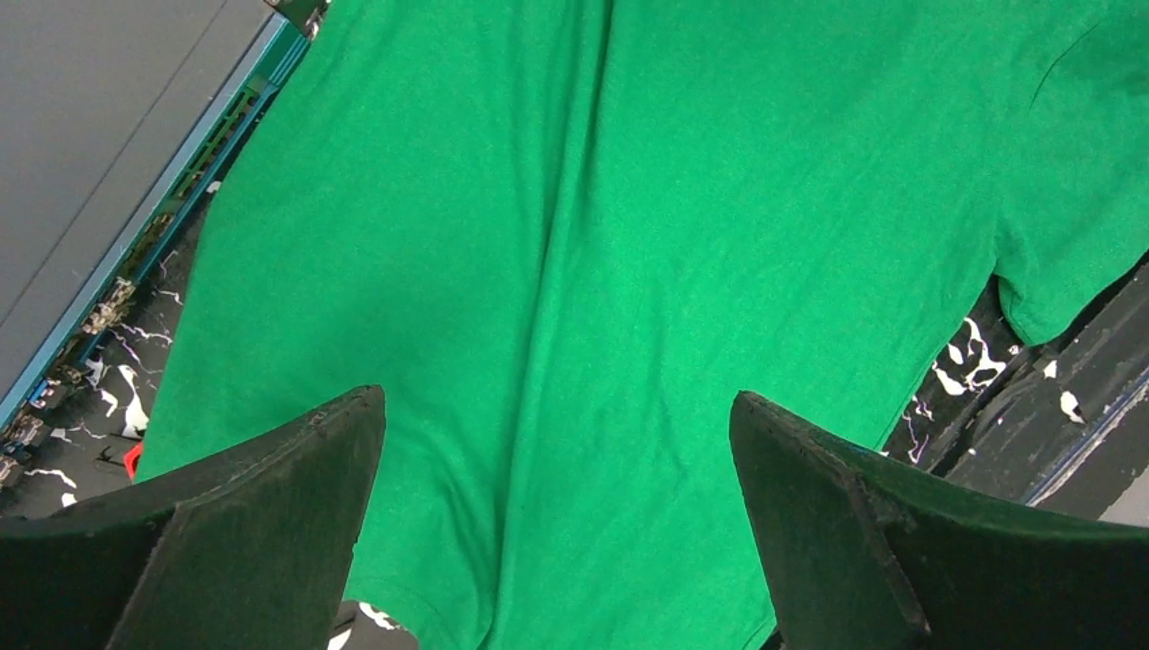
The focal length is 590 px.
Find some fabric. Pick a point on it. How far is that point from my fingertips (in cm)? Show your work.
Where the fingertips would meet: at (554, 400), depth ≈ 14.9 cm
Fabric: at (588, 213), depth ≈ 30.0 cm
Ahead = object depth - fingertip depth = 30.0 - 14.9 = 15.1 cm
Right of the fingertips ≈ 1.5 cm
Down from the fingertips ≈ -7.8 cm
Total distance = √(ahead² + right² + down²) = √(15.1² + 1.5² + (-7.8)²) = 17.1 cm
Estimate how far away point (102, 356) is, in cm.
28.1
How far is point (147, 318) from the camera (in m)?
0.282
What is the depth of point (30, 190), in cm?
22.6
